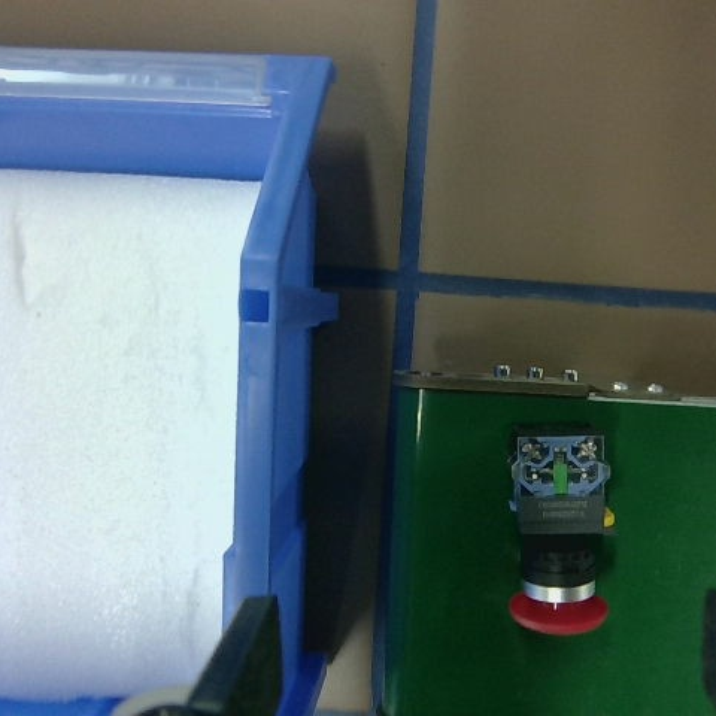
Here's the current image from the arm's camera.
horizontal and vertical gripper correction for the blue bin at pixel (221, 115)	Left by 10.1 cm / up by 14.4 cm
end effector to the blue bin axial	14.2 cm
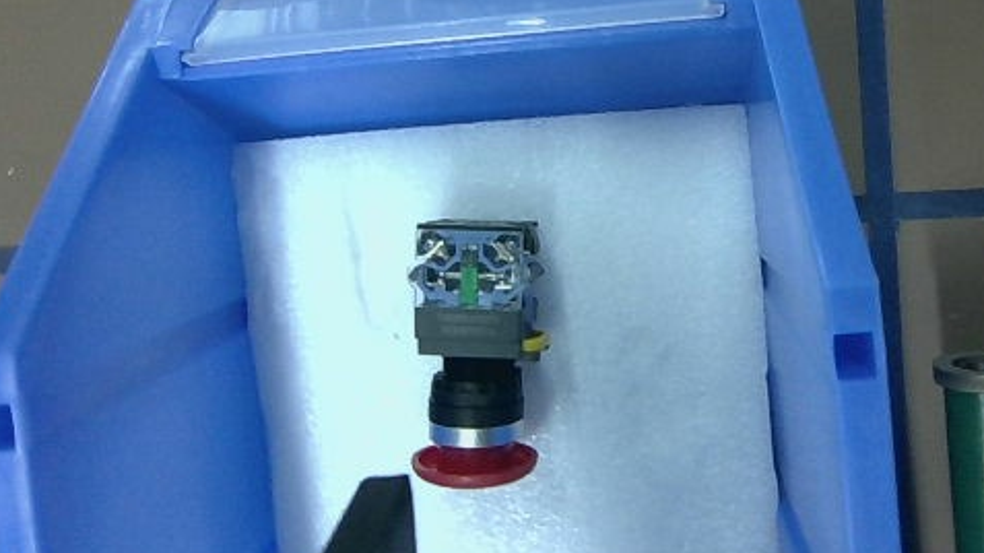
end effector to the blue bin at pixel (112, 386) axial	9.0 cm
